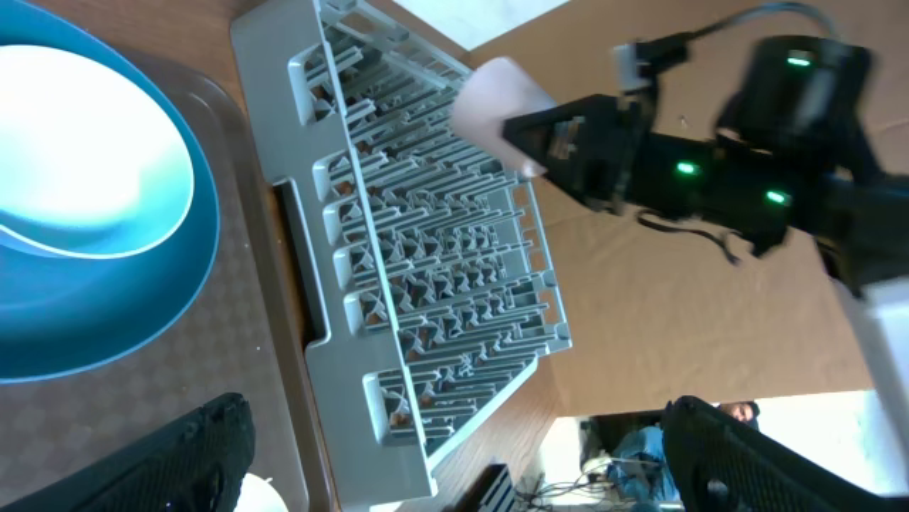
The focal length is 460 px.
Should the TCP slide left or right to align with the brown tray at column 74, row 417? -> left
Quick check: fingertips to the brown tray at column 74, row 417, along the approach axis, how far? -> approx. 122mm
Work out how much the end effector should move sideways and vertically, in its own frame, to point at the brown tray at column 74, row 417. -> left by 218mm, then down by 125mm
